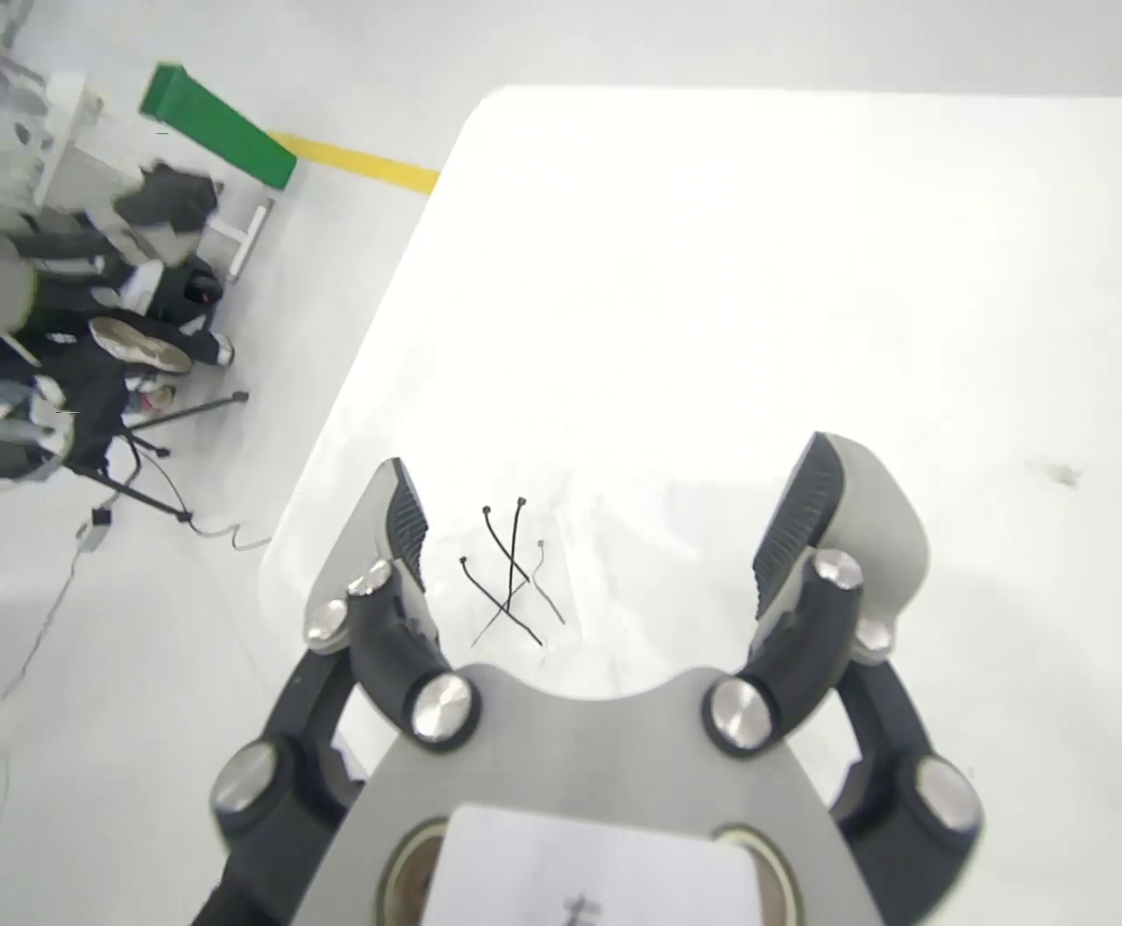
Question: Would a 19 inches slot accommodate the green block at (173, 101) widthwise?
Answer: yes

Question: Estimate how far from the lens the green block at (173, 101) is. [inches] Use a full sentence.
Answer: Along the camera's viewing axis, the green block at (173, 101) is 62.0 inches out.

Question: Give me the range from the camera to the white label at (508, 866). [inches] Use a full sentence.
Answer: In this image, the depth of the white label at (508, 866) is roughly 1.7 inches.

Question: Compute the norm of the vector from the green block at (173, 101) to the white label at (508, 866). [inches] Use a full sentence.
Answer: In the real scene, the green block at (173, 101) and the white label at (508, 866) are separated by 105.8 inches, point to point.

